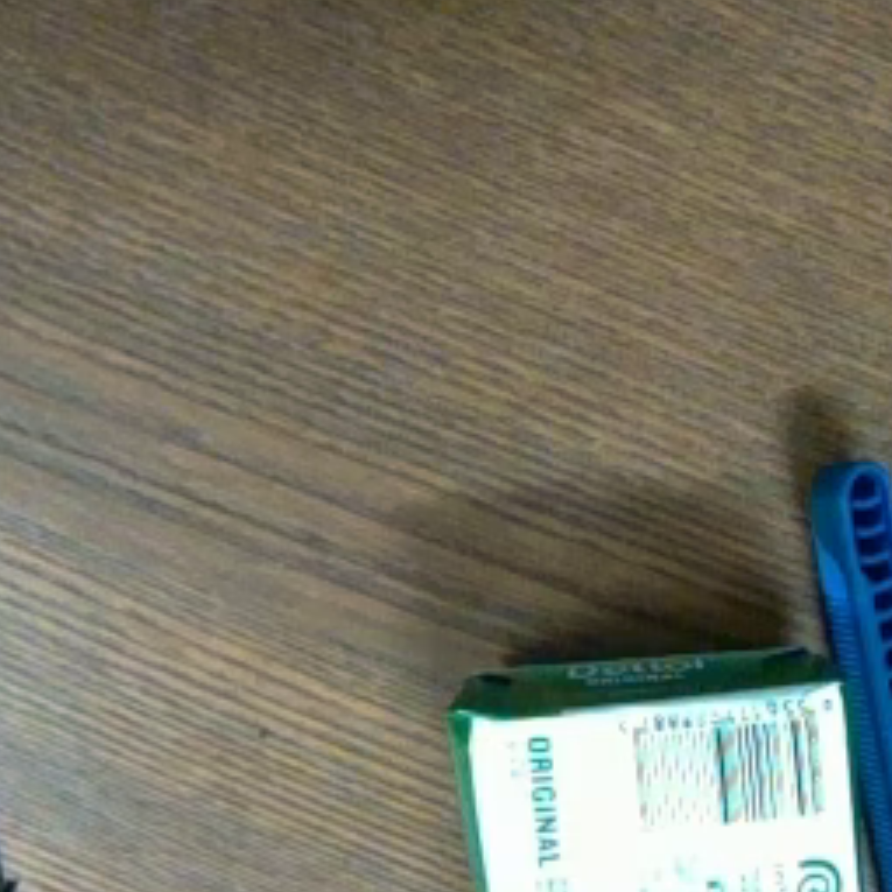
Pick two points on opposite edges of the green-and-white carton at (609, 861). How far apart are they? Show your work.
Physical span ≈ 5.2 cm
Edges: (477, 871), (854, 844)
Apparent span = sqrt((854 - 477)^2 + (871 - 844)^2) = 378 px
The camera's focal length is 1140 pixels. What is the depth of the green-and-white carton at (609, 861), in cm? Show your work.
Distance = focal length * physical span / apparent span = 1140 * 5.2 / 378 = 15.7 cm
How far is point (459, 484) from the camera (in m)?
0.182
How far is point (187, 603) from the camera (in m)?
0.182
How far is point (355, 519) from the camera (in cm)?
18.2
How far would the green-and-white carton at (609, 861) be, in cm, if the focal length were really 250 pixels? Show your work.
Distance = focal length * physical span / apparent span = 250 * 5.2 / 378 = 3.4 cm
